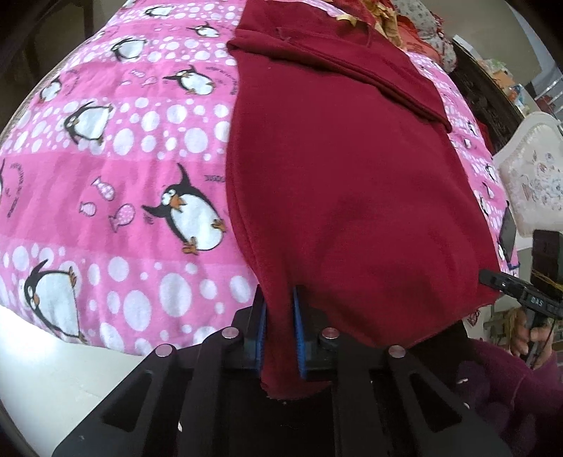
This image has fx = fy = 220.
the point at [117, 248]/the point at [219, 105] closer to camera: The point at [117, 248]
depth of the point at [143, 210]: 4.6 in
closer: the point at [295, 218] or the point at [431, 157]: The point at [295, 218]
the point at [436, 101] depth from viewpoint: 10.8 in
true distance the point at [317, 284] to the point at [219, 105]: 6.4 in
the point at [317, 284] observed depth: 4.8 in
